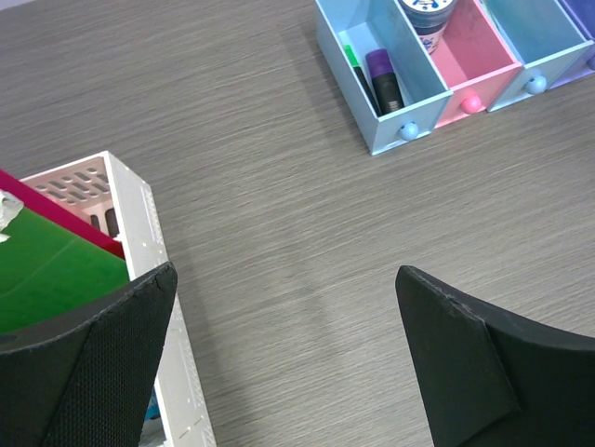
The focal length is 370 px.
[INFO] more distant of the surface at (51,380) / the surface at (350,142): The surface at (350,142)
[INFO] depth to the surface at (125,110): 16.9 inches
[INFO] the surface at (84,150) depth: 16.4 inches
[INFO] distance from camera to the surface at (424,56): 13.8 inches
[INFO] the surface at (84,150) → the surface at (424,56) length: 15.1 inches
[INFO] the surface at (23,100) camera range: 17.3 inches
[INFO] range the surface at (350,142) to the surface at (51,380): 14.7 inches
